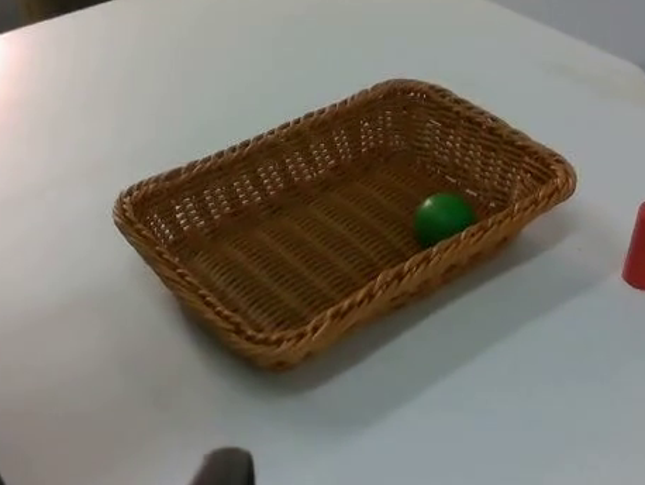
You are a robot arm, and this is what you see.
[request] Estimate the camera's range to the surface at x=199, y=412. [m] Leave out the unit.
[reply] 0.525
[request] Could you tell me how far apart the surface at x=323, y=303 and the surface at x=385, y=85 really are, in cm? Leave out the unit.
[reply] 22.6
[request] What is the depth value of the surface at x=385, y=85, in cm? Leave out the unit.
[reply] 72.3
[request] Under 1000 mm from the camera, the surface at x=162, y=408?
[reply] yes
